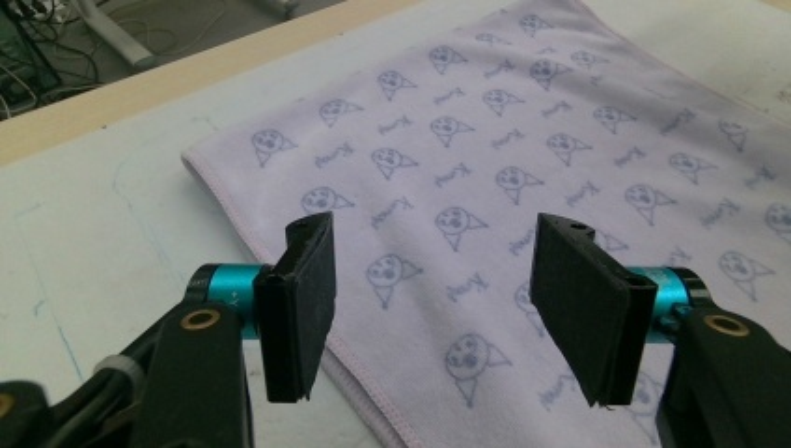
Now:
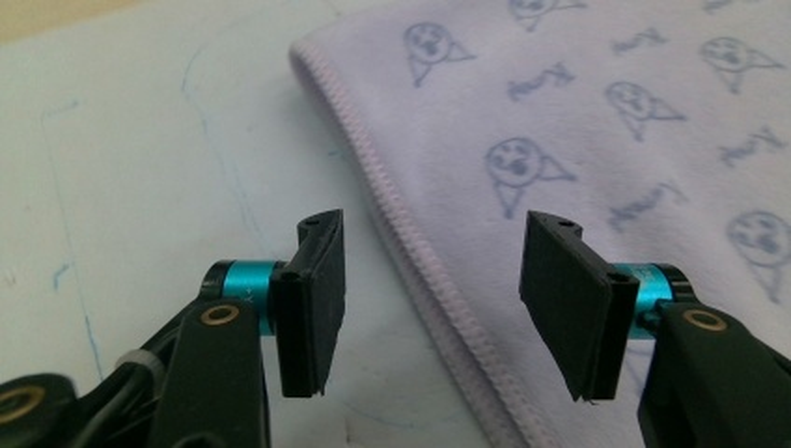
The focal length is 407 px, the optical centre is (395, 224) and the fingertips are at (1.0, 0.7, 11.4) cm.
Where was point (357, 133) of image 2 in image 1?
[222, 197]
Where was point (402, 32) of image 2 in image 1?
[250, 137]
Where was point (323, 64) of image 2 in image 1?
[200, 161]
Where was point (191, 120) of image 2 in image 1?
[121, 205]
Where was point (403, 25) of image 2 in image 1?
[251, 133]
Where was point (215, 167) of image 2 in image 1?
[139, 231]
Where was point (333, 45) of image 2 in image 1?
[206, 150]
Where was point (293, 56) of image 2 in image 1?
[183, 159]
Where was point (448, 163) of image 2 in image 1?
[279, 206]
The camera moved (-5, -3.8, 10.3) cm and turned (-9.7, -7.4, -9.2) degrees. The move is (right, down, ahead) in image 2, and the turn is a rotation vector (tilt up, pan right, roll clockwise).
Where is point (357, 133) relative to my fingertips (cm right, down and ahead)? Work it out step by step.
In image 1: (222, 197)
Lens distortion: small
Without the rotation = (222, 197) rotated by (9.7, 7.4, 9.2) degrees = (289, 106)
Shift in x = 289 - 357 = -68 px
Pixels from centre = 289 - 395 = -106 px
Depth = (focal length · move right - pixels from centre · move ahead) / shift = (407 · (-5) - (-106) · 10.3) / (-68) = (-2035 - (-1091.8)) / (-68) = -943.2 / (-68) = 13.9 cm
Right of the camera = (x - centre x) · depth / focal length = (357 - 395) · 13.9 / 407 = -1.3 cm
Down from the camera = (y - centre y) · depth / focal length = (133 - 224) · 13.9 / 407 = -3.1 cm
Offset = (right, down, depth) - fingertips = (-1.3, -3.1, 13.9) - (1.0, 0.7, 11.4) = (-2.3, -3.8, 2.5) cm
Between the fingers? no
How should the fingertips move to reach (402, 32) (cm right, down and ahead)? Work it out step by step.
In image 1: (250, 137)
Lens distortion: small
Without the rotation = (250, 137) rotated by (9.7, 7.4, 9.2) degrees = (322, 47)
Shift in x = 322 - 402 = -80 px
Pixels from centre = 322 - 395 = -73 px
Depth = (focal length · move right - pixels from centre · move ahead) / shift = (407 · (-5) - (-73) · 10.3) / (-80) = (-2035 - (-751.9)) / (-80) = -1283.1 / (-80) = 16.0 cm
Right of the camera = (x - centre x) · depth / focal length = (402 - 395) · 16.0 / 407 = 0.3 cm
Down from the camera = (y - centre y) · depth / focal length = (32 - 224) · 16.0 / 407 = -7.5 cm
Offset = (right, down, depth) - fingertips = (0.3, -7.5, 16.0) - (1.0, 0.7, 11.4) = (-0.7, -8.2, 4.6) cm
Between the fingers? no
